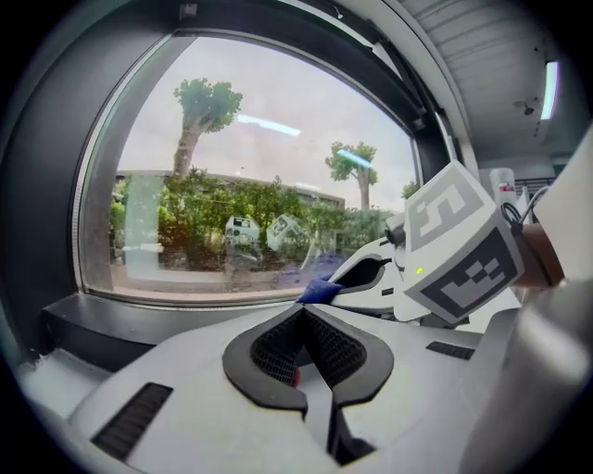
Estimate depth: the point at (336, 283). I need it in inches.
Close to 6.7 inches.
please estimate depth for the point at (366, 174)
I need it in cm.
Roughly 33.6 centimeters.
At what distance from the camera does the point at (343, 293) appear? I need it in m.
The point at (343, 293) sits about 0.143 meters away.
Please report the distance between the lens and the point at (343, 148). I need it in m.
Somewhere near 0.302 meters.
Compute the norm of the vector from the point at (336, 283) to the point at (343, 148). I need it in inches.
I get 12.3 inches.
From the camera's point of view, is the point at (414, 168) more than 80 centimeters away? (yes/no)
no
